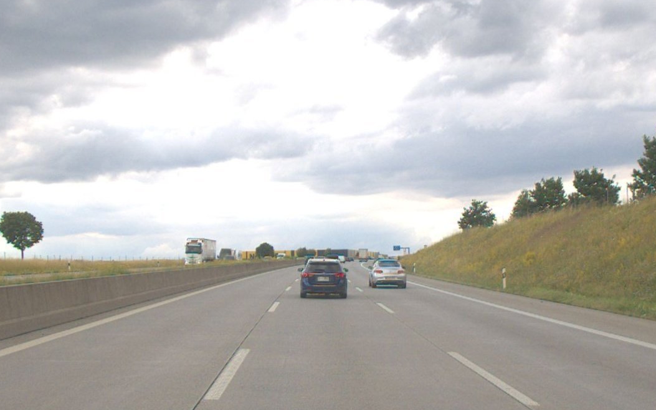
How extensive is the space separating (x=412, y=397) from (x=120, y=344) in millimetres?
7536

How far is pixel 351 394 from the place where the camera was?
11.1 m

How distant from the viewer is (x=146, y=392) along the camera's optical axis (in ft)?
36.5

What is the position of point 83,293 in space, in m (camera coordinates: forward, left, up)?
(24.85, 6.06, -2.10)

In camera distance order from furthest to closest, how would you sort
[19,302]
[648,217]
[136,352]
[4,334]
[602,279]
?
[648,217], [602,279], [19,302], [4,334], [136,352]

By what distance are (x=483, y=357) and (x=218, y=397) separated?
571 centimetres

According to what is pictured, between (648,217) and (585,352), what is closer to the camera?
(585,352)

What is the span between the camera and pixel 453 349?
1664 centimetres

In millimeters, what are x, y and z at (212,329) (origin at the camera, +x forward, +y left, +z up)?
(21016, 2431, -2482)

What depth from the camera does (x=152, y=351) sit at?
630 inches

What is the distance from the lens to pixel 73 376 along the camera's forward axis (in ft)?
41.3

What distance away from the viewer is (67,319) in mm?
22778

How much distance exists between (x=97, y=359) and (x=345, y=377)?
13.5ft

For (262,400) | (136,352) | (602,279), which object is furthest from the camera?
(602,279)

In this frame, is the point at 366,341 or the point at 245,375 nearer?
the point at 245,375

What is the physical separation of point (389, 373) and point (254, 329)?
820cm

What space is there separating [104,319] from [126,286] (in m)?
7.04

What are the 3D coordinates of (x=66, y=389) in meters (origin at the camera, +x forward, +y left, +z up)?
(11.38, 2.97, -2.00)

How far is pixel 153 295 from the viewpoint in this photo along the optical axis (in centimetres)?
3530

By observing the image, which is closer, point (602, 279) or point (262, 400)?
point (262, 400)

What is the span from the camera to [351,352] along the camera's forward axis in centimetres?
1623

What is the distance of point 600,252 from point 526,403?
44426mm

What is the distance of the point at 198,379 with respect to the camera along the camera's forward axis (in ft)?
40.8
